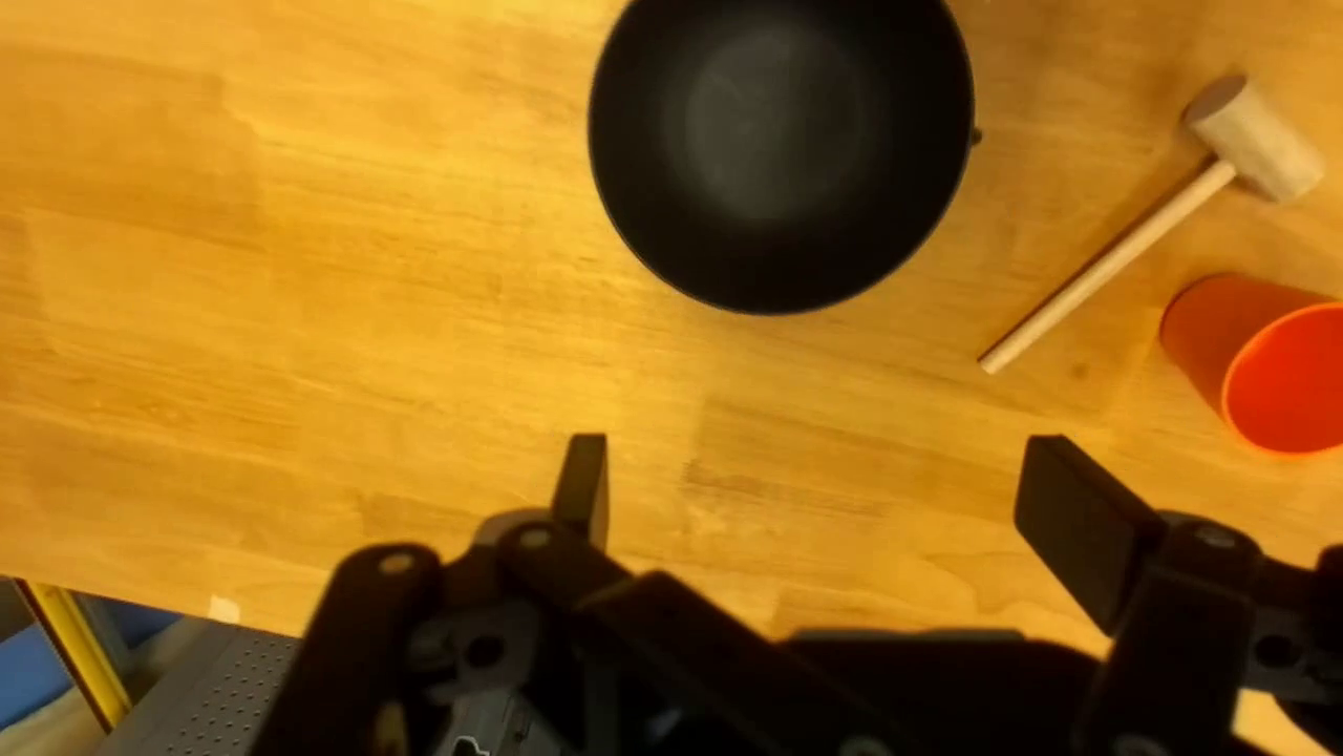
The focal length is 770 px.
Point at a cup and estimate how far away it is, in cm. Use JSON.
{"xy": [1252, 332], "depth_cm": 35.7}
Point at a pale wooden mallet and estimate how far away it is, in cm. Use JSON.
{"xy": [1265, 153], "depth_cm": 36.8}
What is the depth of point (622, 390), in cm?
48.5
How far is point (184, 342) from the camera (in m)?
0.507
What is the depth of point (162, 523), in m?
0.571
